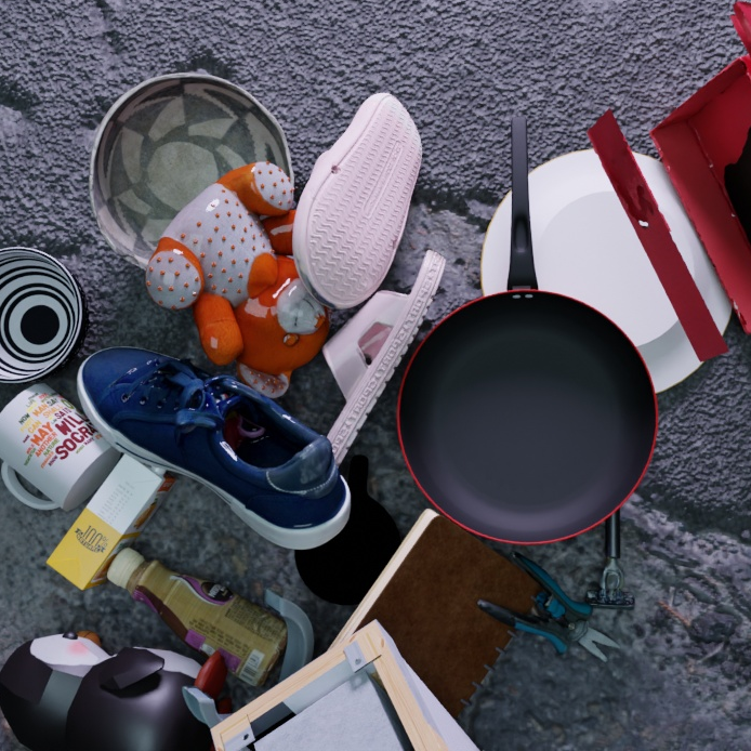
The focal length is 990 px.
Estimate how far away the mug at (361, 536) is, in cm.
84.2
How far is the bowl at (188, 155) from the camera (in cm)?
88.1
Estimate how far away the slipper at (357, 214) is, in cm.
85.4
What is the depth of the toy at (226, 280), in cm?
83.6
